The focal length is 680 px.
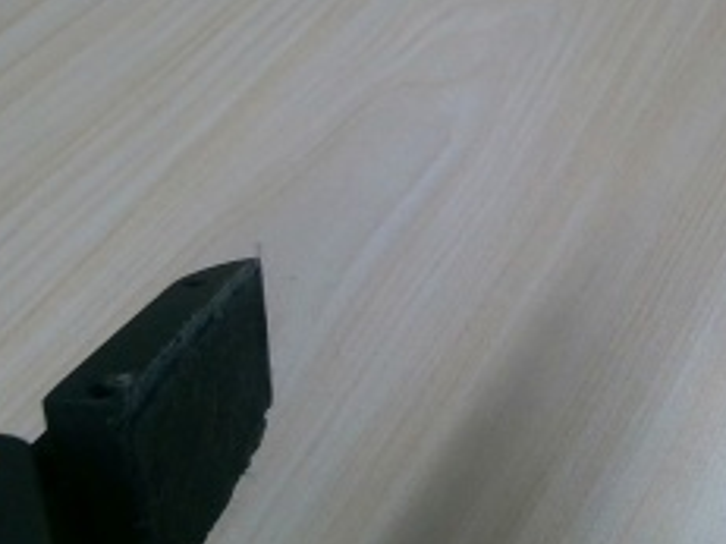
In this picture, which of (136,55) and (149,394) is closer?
(149,394)

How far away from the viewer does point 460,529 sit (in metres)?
0.157

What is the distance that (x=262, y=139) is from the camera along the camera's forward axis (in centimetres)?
20.4

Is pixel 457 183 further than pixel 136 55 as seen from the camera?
No

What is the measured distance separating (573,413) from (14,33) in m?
0.202

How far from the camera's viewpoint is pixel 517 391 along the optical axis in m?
0.168

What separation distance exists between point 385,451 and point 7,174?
13.1cm

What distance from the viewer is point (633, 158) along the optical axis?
19.1 cm

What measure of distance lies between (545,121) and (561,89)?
0.043 ft

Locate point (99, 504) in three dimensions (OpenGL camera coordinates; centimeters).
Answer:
(-2.5, -2.2, -7.1)

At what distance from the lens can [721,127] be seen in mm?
192

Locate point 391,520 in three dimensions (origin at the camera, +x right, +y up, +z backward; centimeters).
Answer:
(0.7, -5.7, -16.0)

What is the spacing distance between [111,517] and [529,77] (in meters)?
0.176

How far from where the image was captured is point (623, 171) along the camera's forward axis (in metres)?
0.189

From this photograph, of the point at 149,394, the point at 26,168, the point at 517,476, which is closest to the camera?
the point at 149,394

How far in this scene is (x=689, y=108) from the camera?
0.642ft

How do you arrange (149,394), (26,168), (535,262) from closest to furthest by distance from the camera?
(149,394)
(535,262)
(26,168)

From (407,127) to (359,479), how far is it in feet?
0.328

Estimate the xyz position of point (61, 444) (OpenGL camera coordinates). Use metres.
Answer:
(-0.028, -0.016, -0.070)

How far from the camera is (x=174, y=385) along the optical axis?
0.075 metres

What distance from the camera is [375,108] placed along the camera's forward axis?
0.205 metres

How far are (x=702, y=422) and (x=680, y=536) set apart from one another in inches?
1.09
